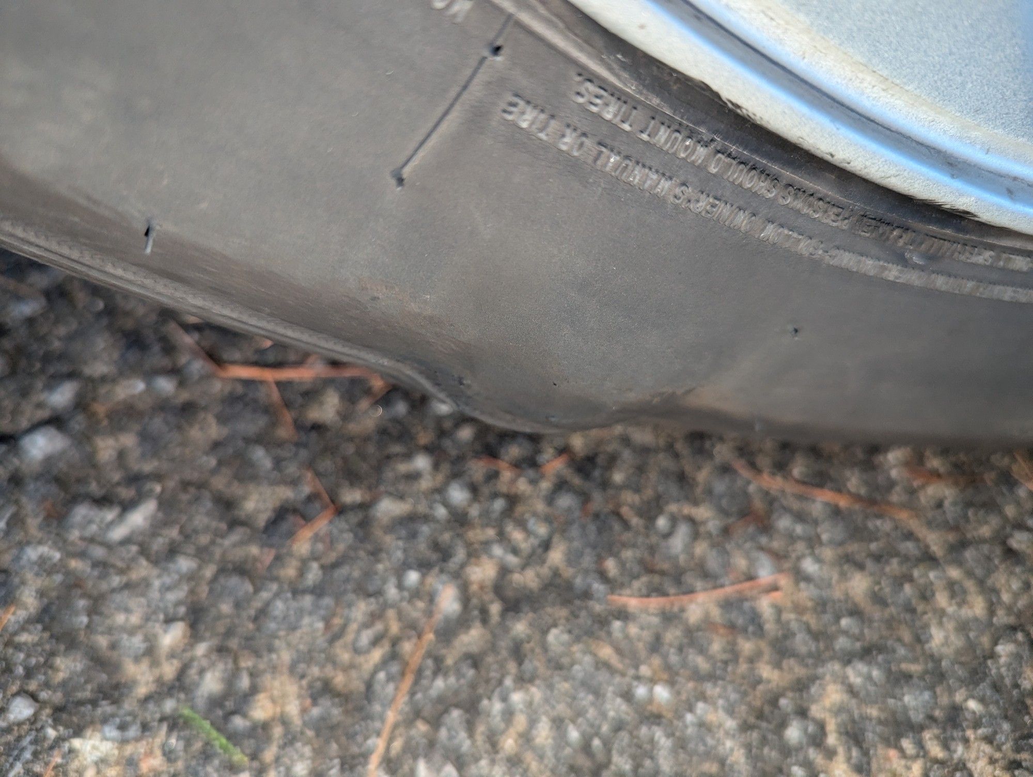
Operator: Quick one: depth of the brown pine needle at x=274, y=371 in centimetres?
Robot: 28.9 centimeters
